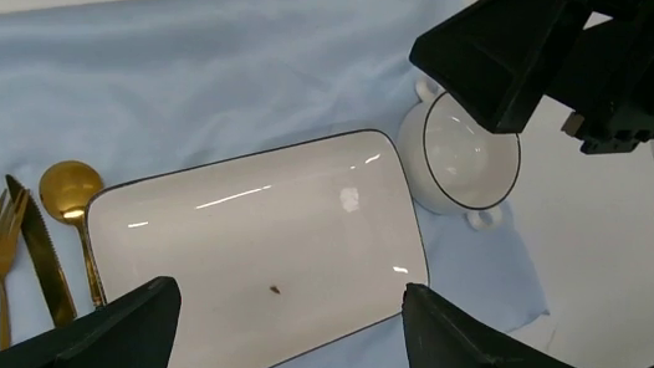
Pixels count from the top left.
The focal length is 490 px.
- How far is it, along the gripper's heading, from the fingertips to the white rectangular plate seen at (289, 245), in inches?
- 6.2 inches
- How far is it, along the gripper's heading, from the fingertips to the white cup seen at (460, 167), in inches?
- 10.1 inches
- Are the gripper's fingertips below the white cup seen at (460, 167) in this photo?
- yes
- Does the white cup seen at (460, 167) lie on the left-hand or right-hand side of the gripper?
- right
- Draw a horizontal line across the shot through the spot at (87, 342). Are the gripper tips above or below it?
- above
